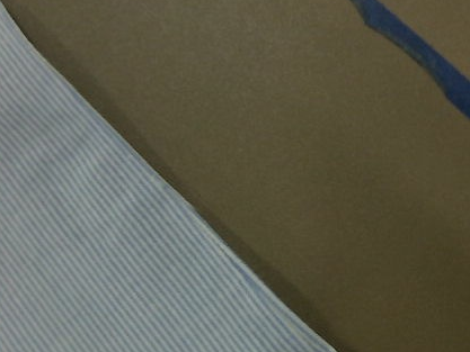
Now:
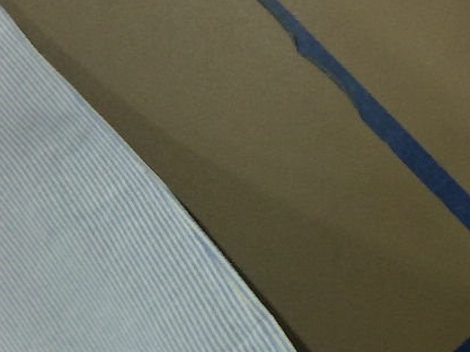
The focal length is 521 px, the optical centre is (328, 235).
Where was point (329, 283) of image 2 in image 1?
[417, 298]
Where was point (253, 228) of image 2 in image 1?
[320, 235]
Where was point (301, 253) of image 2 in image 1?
[380, 262]
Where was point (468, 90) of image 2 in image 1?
out of view
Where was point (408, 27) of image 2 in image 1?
out of view
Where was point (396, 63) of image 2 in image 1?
out of view
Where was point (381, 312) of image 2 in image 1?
out of view
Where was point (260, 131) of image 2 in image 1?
[324, 118]
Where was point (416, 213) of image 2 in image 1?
out of view
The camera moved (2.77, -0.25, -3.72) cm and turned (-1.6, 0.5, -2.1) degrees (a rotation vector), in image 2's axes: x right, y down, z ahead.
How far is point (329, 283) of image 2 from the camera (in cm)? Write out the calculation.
Same point in image 1: (417, 298)
Lens distortion: small
Corrected for the turn = (417, 298) rotated by (1.6, -0.5, 2.1) degrees = (410, 286)
Disparity in x = 410 - 329 = 81 px
Pixels from centre = 410 - 328 = 82 px
Depth = (focal length * move right - pixels from centre * move ahead) / disparity = (521 * 2.77 - 82 * (-3.72)) / 81 = (1443.17 - (-305.04)) / 81 = 1748.21 / 81 = 21.6 cm
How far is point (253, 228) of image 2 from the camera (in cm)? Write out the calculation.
Same point in image 1: (320, 235)
Lens distortion: small
Corrected for the turn = (320, 235) rotated by (1.6, -0.5, 2.1) degrees = (316, 220)
Disparity in x = 316 - 253 = 63 px
Pixels from centre = 316 - 328 = -12 px
Depth = (focal length * move right - pixels from centre * move ahead) / disparity = (521 * 2.77 - (-12) * (-3.72)) / 63 = (1443.17 - 44.64) / 63 = 1398.53 / 63 = 22.2 cm
